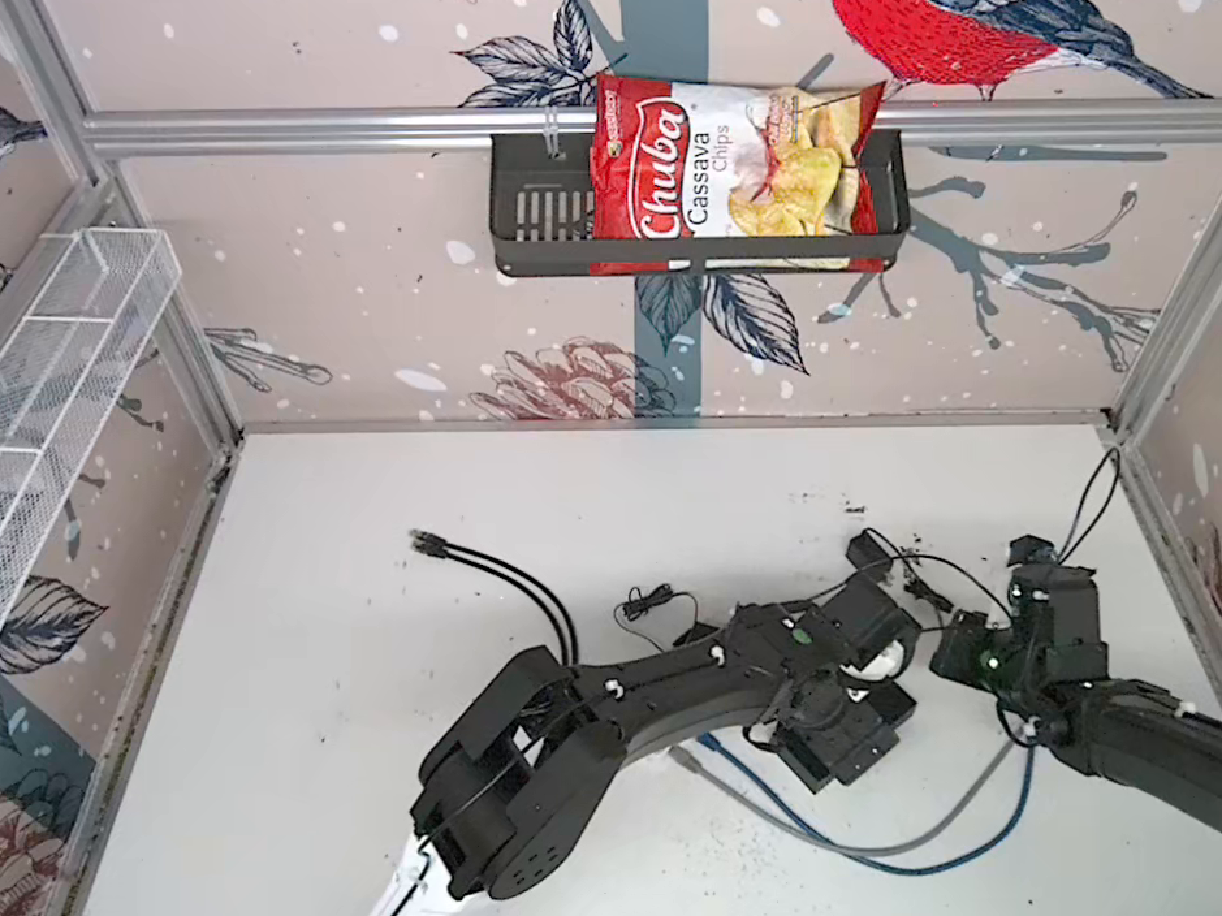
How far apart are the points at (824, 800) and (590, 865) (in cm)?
23.2
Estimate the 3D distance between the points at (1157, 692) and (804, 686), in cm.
24.7
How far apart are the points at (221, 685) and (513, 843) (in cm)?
58.9
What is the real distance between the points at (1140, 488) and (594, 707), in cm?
97.1
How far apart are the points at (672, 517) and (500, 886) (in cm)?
64.5
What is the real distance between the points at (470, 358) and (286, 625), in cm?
40.8
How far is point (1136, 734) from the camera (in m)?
0.624
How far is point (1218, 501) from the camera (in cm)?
113.4
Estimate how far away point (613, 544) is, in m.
1.121
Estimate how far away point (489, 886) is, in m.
0.552
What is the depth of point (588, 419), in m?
1.294
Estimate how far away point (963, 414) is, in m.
1.297
